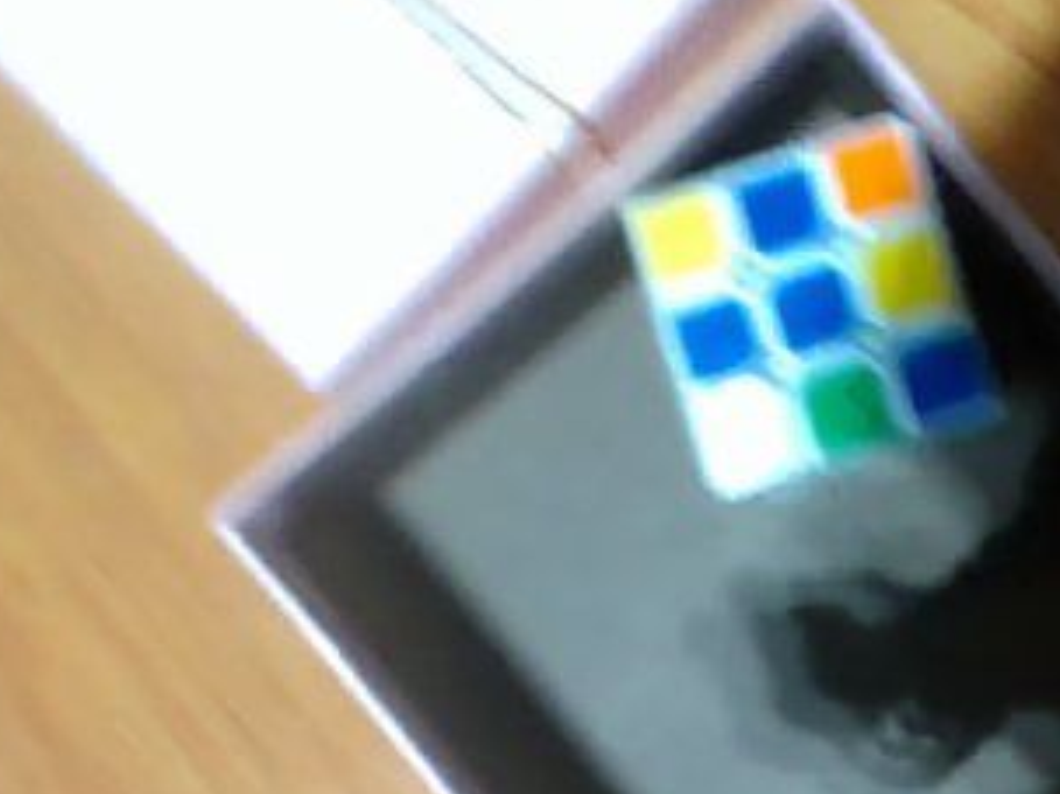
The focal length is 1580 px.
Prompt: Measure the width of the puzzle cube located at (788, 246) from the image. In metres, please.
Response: Looks like 0.055m.

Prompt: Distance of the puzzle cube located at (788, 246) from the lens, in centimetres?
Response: 28.8cm.

